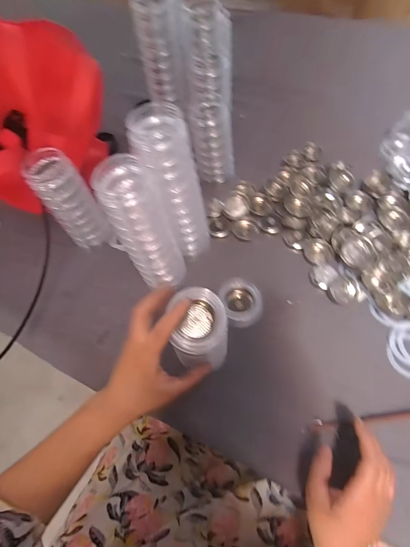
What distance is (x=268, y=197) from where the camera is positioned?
21.00 inches

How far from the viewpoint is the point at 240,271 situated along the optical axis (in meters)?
0.495

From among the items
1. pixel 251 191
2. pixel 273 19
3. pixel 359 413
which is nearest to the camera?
pixel 359 413

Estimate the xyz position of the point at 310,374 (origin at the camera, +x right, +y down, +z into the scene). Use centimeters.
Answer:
(14.2, 13.6, 40.2)

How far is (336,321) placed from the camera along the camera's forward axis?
0.430m

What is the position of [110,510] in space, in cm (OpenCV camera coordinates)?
(-13.2, 33.2, 41.6)

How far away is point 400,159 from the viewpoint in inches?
21.32

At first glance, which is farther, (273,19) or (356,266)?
(273,19)

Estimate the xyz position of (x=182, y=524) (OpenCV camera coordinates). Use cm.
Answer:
(-3.0, 32.4, 38.3)

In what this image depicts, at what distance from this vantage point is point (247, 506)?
16.92 inches

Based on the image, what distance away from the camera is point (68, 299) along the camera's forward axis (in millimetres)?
482

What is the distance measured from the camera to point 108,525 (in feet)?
1.330

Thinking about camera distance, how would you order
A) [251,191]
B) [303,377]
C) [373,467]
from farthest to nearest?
1. [251,191]
2. [303,377]
3. [373,467]

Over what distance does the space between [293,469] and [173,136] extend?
409 millimetres

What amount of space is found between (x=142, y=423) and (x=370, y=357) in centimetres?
37.1

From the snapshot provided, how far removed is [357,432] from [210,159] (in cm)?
46.8

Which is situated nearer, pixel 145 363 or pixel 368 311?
pixel 145 363

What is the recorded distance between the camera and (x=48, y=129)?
0.468m

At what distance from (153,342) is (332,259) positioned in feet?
1.076

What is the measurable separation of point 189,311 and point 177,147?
0.629 feet

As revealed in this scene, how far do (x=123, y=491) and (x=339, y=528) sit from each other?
30.0cm

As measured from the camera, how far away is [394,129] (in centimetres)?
59.7

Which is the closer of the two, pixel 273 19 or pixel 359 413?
pixel 359 413
